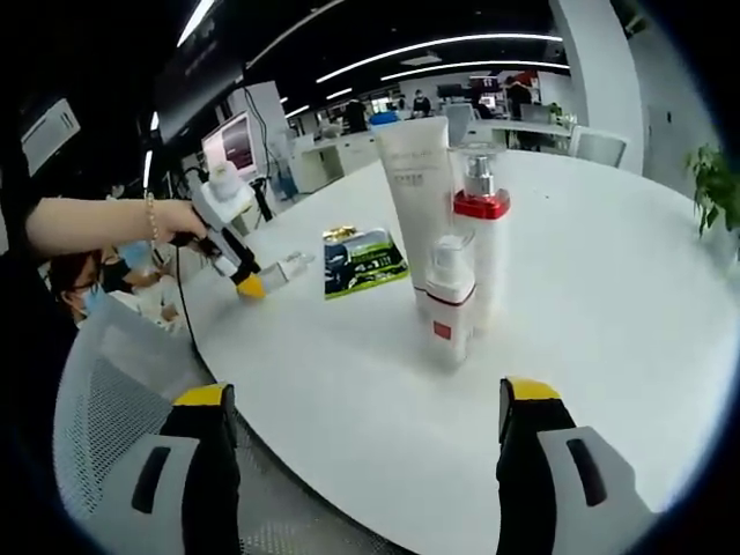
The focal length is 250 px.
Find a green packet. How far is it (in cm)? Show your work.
Location: (361, 259)
Edges: (325, 265), (396, 246)
Size in the image = √((396 - 325)² + (265 - 246)²) = 73 px
True size ≈ 11.6 cm
Depth = focal length × true size / size in the image = 250 × 11.6 / 73 = 39.7 cm
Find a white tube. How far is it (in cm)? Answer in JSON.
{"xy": [412, 147], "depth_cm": 16.3}
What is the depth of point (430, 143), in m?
0.155
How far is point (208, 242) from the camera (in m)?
0.284
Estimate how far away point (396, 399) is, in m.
0.189
